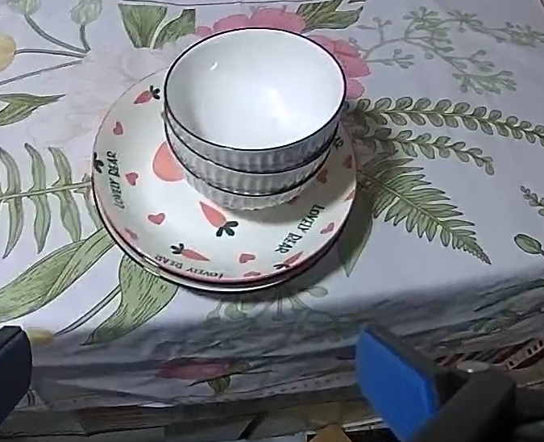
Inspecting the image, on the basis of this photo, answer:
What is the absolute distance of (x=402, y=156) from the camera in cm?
54.3

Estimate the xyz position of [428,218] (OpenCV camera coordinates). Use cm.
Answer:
(13.7, -0.2, 51.5)

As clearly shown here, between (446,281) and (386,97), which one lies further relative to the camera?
(386,97)

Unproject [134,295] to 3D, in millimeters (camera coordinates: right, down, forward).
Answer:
(-102, 56, 441)

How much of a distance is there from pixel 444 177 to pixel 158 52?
0.296 metres

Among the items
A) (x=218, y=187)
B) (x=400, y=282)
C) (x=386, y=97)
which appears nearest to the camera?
(x=218, y=187)

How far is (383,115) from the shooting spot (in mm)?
561

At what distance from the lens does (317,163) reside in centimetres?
42.7

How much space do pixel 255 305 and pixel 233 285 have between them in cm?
4.4

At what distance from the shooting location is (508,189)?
54.5 centimetres

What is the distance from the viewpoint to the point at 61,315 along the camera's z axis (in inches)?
16.69

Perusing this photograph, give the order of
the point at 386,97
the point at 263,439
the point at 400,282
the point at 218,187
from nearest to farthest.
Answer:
the point at 218,187
the point at 400,282
the point at 386,97
the point at 263,439

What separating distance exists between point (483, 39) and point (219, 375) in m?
0.468

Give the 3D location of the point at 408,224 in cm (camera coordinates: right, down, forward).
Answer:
(11.8, 0.4, 51.0)

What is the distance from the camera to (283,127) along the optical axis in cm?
44.3

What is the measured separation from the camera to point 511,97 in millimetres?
605

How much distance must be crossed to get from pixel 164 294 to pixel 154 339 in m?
0.042

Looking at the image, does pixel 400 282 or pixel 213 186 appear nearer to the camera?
pixel 213 186

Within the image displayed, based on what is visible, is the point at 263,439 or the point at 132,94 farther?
the point at 263,439

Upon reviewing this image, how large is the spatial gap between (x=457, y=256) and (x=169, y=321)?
24.8 cm

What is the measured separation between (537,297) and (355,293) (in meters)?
0.229

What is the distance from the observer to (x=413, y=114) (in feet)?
1.865

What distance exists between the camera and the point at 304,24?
605mm
